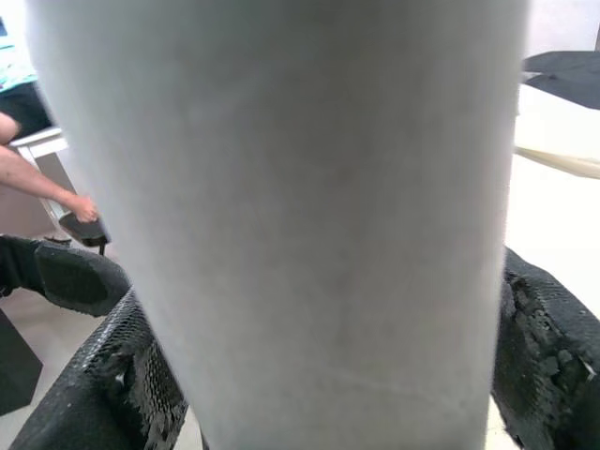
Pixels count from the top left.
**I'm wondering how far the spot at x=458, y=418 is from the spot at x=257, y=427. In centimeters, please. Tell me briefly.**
The 3D distance between the spot at x=257, y=427 and the spot at x=458, y=418 comes to 3.2 cm.

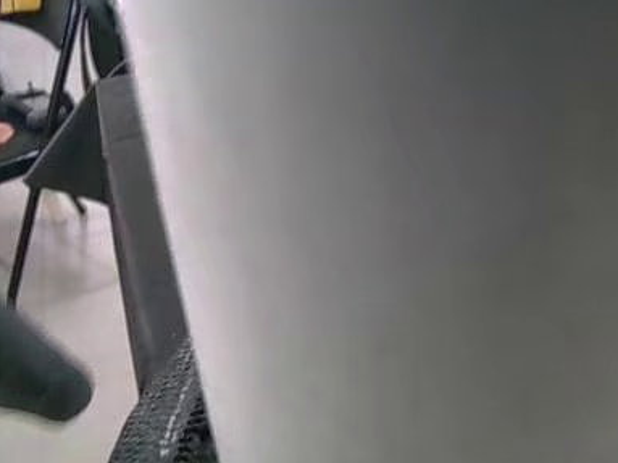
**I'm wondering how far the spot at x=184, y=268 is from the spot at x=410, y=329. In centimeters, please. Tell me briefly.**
The 3D distance between the spot at x=410, y=329 and the spot at x=184, y=268 comes to 2.2 cm.

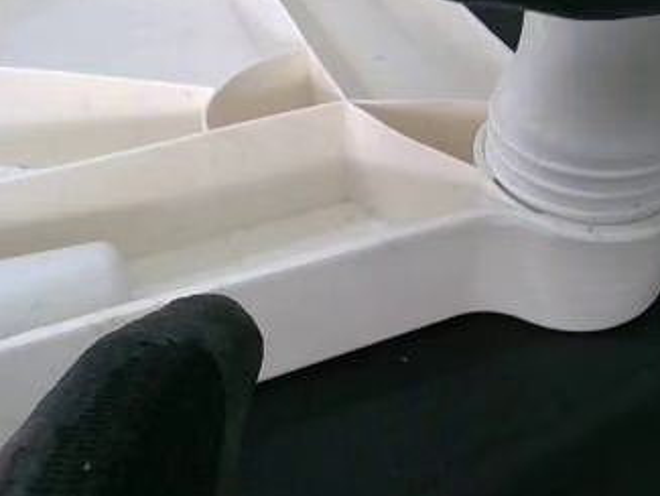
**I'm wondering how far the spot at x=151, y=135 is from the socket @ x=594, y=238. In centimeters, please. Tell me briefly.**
The 3D distance between the socket @ x=594, y=238 and the spot at x=151, y=135 comes to 13.0 cm.

